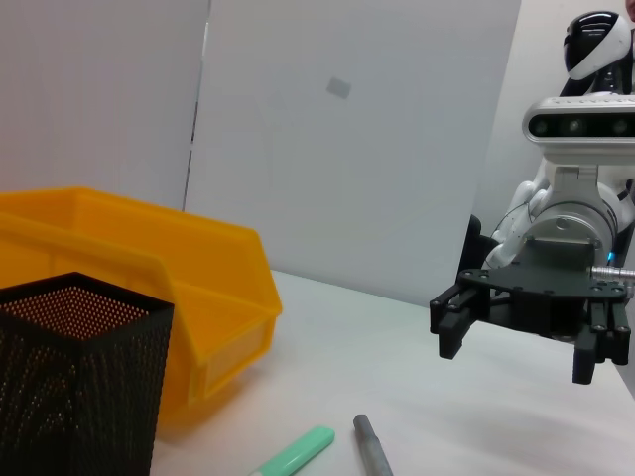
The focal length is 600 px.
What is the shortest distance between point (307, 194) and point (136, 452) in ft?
1.74

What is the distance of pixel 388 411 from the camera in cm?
49.1

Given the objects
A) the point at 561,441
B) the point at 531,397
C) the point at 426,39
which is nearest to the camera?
the point at 561,441

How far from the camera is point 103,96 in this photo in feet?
2.12

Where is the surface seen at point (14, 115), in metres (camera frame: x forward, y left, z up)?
(0.538, 0.261, 0.110)

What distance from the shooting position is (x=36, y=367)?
0.907ft

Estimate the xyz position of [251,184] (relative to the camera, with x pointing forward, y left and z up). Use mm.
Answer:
(838, 82, 78)

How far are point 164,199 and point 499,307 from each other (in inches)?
21.02

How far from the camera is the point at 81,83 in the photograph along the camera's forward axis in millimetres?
610

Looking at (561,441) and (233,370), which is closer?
(233,370)

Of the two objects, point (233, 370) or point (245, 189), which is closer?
point (233, 370)

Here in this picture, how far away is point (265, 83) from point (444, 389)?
18.33 inches

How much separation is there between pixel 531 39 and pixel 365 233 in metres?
1.74

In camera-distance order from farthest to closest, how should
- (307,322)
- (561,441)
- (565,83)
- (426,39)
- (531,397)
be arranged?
1. (565,83)
2. (426,39)
3. (307,322)
4. (531,397)
5. (561,441)

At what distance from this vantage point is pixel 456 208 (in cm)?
78.4

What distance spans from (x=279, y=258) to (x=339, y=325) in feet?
0.68

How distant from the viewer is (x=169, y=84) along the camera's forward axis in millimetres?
762

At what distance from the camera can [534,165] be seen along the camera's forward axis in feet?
7.56

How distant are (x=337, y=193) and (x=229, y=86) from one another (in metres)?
0.21

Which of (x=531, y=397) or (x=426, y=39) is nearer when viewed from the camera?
(x=531, y=397)

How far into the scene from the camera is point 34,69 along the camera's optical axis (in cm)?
54.6

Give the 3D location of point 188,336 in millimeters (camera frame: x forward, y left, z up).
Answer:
(373, 76, -59)

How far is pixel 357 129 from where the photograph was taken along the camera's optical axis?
79.2cm
